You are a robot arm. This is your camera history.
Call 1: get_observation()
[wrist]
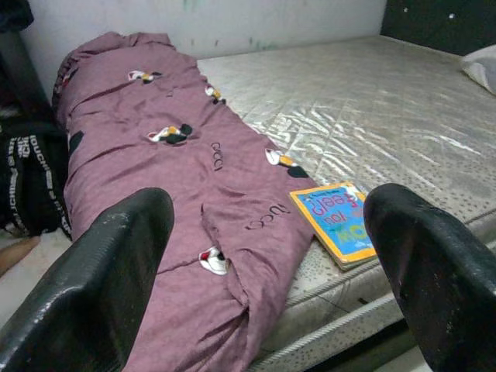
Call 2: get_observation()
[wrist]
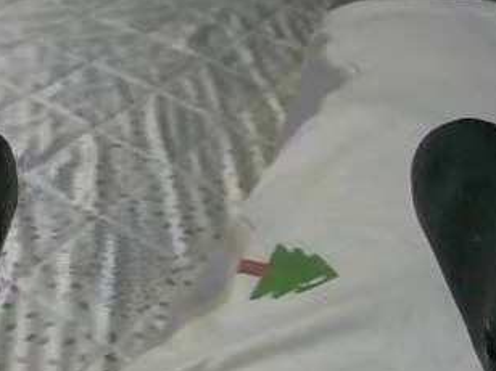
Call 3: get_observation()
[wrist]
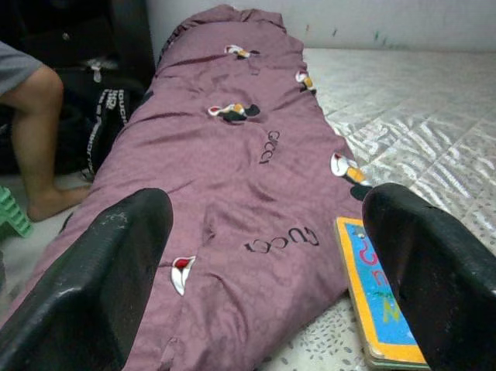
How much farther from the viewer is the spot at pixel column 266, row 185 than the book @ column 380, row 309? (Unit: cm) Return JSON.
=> {"value_cm": 17.8}
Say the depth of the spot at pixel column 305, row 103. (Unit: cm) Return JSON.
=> {"value_cm": 82.1}
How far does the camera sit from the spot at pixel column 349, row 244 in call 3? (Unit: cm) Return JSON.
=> {"value_cm": 40.8}
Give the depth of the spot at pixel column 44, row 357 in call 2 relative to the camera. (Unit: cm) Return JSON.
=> {"value_cm": 46.5}
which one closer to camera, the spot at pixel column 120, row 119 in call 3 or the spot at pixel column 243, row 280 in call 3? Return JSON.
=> {"value": "spot at pixel column 243, row 280 in call 3"}
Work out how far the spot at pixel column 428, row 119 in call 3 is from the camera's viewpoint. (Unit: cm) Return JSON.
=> {"value_cm": 80.6}
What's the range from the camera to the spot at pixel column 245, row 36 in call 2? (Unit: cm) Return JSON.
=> {"value_cm": 83.9}
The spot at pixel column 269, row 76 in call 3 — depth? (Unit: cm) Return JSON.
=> {"value_cm": 93.6}
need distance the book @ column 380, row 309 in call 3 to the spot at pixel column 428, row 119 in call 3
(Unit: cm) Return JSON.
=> {"value_cm": 63.8}
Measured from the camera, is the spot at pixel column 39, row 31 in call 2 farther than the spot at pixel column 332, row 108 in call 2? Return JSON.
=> {"value": true}
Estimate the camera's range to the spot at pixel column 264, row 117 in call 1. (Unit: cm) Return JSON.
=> {"value_cm": 100.3}
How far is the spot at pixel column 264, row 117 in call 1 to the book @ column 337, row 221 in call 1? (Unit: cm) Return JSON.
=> {"value_cm": 51.5}
